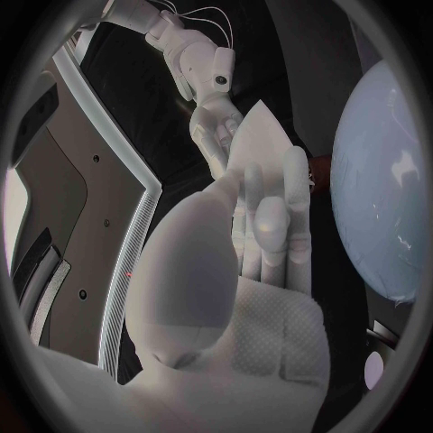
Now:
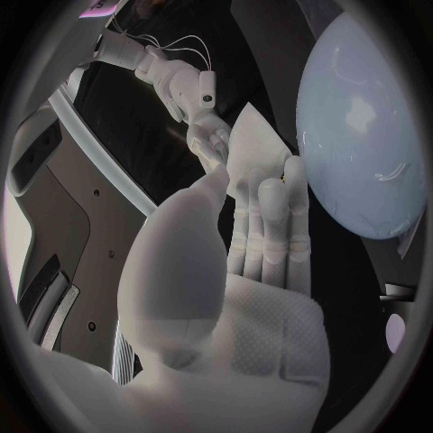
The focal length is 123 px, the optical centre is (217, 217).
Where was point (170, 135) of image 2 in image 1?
[178, 108]
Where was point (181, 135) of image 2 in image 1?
[190, 110]
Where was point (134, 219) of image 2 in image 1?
[133, 189]
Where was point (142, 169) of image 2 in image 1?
[145, 138]
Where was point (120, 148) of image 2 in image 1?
[124, 114]
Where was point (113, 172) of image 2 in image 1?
[114, 139]
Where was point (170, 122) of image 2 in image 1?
[178, 95]
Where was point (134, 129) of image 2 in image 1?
[141, 96]
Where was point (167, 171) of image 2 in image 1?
[171, 145]
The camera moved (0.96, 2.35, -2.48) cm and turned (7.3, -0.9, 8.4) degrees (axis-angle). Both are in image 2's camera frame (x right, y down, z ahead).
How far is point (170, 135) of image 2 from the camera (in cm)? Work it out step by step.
Match in image 1: (178, 108)
Lens distortion: too large to triangulate
Depth ≈ 101.1 cm
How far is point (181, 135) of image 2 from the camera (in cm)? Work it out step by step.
Match in image 1: (190, 110)
Lens distortion: too large to triangulate
Depth ≈ 102.4 cm
